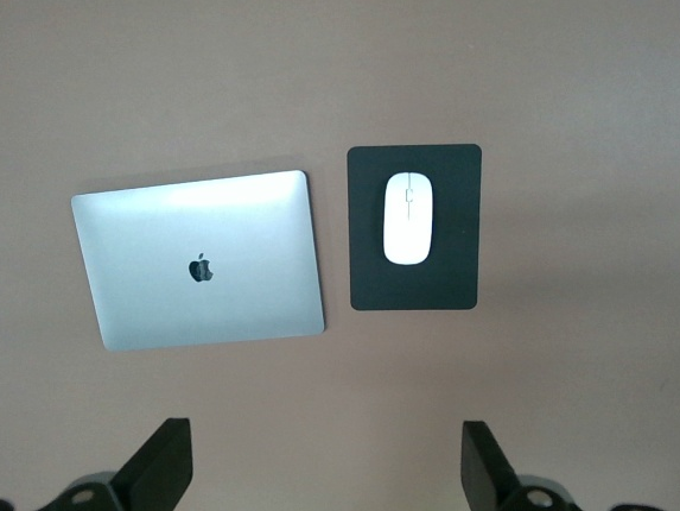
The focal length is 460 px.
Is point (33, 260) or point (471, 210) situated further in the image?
point (33, 260)

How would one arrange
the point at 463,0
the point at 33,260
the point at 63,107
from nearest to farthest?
the point at 463,0
the point at 63,107
the point at 33,260

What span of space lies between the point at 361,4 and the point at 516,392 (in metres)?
0.528

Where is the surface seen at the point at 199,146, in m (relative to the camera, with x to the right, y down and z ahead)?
(-0.173, -0.134, 0.580)

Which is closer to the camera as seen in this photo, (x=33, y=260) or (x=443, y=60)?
(x=443, y=60)

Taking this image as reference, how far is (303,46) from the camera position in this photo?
0.552 m

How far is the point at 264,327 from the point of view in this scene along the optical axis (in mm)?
609

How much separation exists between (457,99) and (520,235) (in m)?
0.185

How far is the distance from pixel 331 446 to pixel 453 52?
53.6 centimetres

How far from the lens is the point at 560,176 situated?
558mm

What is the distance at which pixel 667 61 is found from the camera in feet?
1.732

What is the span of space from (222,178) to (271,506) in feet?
1.551

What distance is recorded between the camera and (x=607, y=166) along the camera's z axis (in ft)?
1.811

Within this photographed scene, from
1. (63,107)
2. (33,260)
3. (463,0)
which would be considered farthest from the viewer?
(33,260)

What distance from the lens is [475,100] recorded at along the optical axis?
1.802 ft

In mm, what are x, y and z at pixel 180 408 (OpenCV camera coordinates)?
(-223, 214, 644)

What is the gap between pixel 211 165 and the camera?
0.583 m

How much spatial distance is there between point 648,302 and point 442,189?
1.011ft

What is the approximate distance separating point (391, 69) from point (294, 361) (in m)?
0.391

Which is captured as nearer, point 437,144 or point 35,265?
point 437,144

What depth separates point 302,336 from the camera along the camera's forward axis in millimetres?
614

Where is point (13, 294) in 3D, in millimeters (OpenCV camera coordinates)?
(-441, 52, 630)

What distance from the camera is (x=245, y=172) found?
581mm
